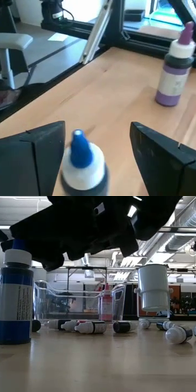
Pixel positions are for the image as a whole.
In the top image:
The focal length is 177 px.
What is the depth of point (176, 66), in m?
0.23
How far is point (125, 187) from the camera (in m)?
0.18
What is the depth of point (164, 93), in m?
0.26
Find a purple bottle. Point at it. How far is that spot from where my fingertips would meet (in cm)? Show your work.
Where the fingertips would meet: pixel (100, 127), depth ≈ 10.9 cm
Purple bottle: pixel (174, 73), depth ≈ 23.7 cm
Ahead = object depth - fingertip depth = 23.7 - 10.9 = 12.8 cm
Right of the fingertips ≈ 11.1 cm
Down from the fingertips ≈ -5.1 cm
Total distance = sqrt(ahead^2 + right^2 + down^2) = sqrt(12.8^2 + 11.1^2 + (-5.1)^2) = 17.7 cm
